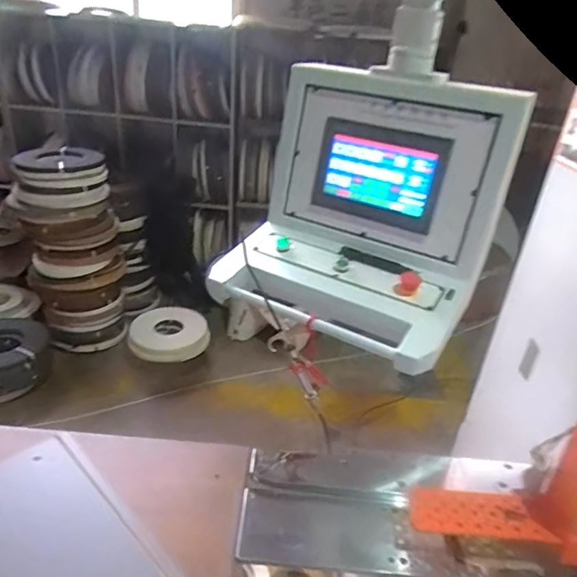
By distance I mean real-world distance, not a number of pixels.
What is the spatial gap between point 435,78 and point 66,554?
1.170m

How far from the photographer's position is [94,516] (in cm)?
93.1

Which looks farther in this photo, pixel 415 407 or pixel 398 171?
pixel 415 407

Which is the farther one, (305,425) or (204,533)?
(305,425)

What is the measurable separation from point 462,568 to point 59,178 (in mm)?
2337

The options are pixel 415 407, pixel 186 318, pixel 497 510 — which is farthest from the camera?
pixel 186 318

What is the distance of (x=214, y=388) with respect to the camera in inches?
101.22

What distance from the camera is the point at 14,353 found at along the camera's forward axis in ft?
7.704

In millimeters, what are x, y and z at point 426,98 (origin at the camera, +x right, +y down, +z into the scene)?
(275, -378, 970)

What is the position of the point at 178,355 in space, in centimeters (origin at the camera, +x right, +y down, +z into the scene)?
(-60.1, 36.7, 264.9)

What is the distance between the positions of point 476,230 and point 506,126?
19.8cm

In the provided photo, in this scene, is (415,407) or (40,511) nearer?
(40,511)

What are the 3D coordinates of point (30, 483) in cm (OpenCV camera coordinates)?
(-46.8, 35.4, 88.2)

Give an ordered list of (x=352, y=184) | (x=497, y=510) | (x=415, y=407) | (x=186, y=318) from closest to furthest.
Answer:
1. (x=497, y=510)
2. (x=352, y=184)
3. (x=415, y=407)
4. (x=186, y=318)

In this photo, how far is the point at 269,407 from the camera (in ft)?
8.111

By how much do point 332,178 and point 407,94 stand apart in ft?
0.741

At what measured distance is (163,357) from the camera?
2.628 m

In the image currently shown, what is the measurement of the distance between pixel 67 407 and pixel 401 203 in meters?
2.141

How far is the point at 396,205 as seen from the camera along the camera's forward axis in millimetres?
1027

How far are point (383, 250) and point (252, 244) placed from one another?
0.297 metres

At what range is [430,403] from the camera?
2.380m

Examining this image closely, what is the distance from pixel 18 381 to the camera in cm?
228.9

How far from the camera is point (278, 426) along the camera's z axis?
242.3 cm
